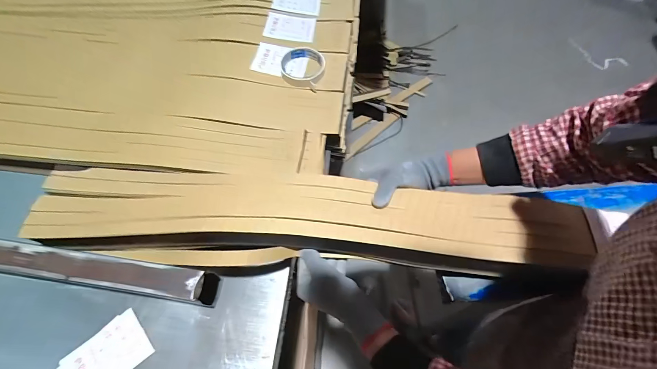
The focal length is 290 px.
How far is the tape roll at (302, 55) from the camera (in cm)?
55.8
